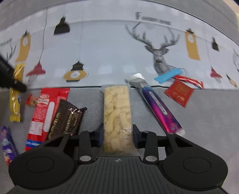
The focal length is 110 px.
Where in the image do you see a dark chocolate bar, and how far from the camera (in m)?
[66,117], 0.158 m

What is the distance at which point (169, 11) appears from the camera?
0.863 ft

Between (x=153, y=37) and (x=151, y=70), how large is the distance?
4.64 inches

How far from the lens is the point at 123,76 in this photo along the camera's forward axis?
253 mm

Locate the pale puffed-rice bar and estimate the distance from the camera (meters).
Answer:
[117,107], 0.141 meters

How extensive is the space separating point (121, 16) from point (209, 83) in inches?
13.45

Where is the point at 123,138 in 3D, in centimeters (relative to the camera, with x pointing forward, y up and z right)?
(11.6, -4.2, 0.5)

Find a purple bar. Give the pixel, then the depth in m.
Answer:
(158, 109), 0.185 m

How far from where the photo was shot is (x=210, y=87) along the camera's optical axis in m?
0.26

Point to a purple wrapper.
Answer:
(7,143)

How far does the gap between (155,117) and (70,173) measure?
0.547 feet

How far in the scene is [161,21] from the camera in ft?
0.92

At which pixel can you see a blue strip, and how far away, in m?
[168,75], 0.263 m

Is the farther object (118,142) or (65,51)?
(65,51)

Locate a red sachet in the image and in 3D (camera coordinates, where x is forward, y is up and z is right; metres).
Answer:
(178, 92), at (0.226, 0.016, 0.135)

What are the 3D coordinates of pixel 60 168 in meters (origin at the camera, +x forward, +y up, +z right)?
(0.044, -0.036, -0.030)

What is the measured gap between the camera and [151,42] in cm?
29.4

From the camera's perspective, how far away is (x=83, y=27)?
0.27 m

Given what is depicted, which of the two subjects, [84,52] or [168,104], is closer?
[168,104]

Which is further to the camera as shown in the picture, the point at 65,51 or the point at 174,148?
the point at 65,51

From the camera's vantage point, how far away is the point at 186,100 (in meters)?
0.21

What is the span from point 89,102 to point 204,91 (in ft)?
0.96

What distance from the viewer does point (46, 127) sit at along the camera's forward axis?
148 mm
